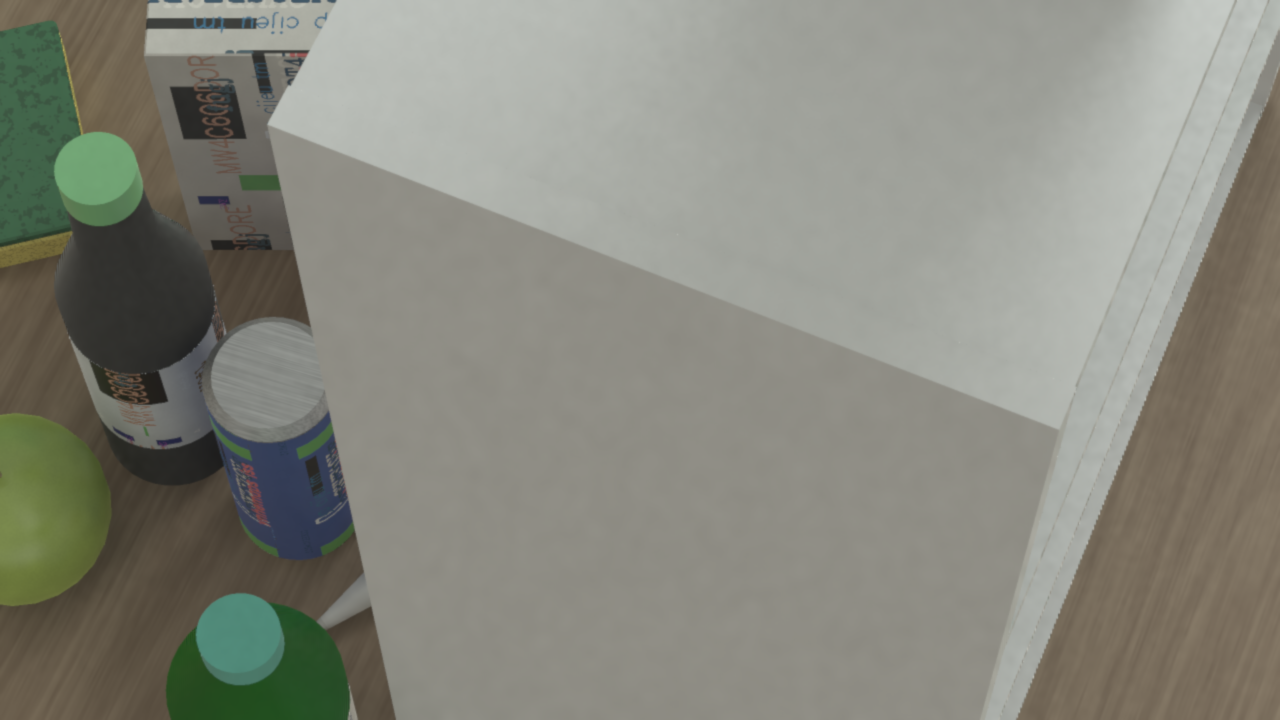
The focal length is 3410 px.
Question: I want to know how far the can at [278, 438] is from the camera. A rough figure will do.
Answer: about 1.3 m

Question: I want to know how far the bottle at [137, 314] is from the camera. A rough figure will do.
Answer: about 1.3 m

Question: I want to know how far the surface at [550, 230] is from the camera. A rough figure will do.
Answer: about 0.8 m

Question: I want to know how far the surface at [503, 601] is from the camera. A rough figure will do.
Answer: about 1.1 m

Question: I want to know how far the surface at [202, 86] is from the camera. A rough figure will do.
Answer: about 1.4 m

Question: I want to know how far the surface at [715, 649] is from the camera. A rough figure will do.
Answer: about 1.1 m

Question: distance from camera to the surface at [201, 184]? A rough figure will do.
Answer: about 1.4 m

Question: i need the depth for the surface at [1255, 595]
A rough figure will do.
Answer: about 1.4 m

